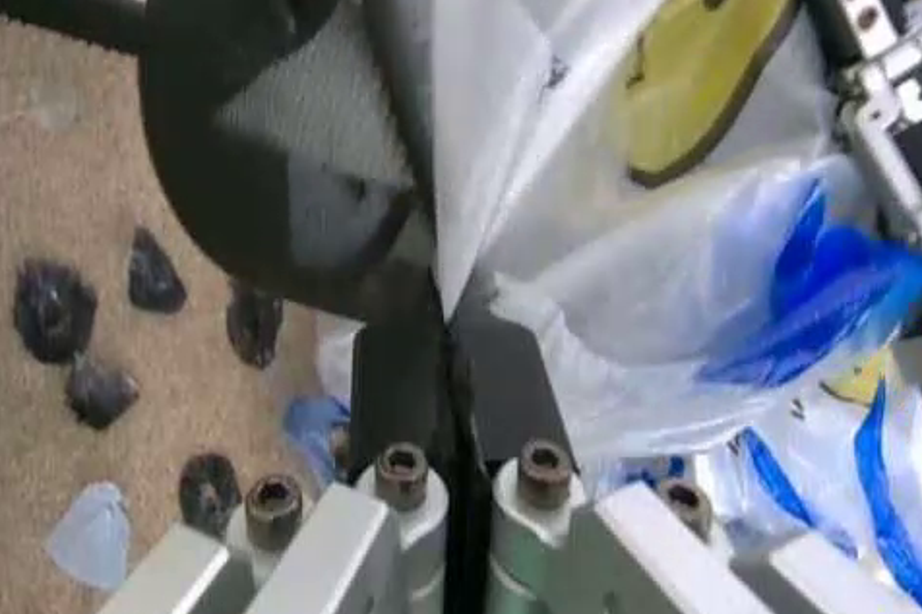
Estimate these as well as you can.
Would the garbage bag near (92,539) go between two walls 2 centimeters apart? Answer: no
